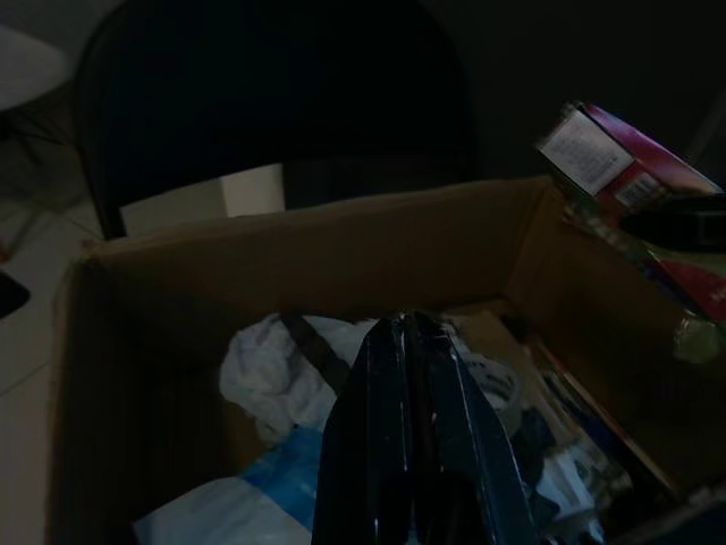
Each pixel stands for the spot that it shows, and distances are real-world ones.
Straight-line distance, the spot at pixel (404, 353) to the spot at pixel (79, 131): 0.449 m.
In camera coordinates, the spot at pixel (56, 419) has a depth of 0.254 m.
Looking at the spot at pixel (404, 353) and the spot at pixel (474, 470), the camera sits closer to the spot at pixel (474, 470).
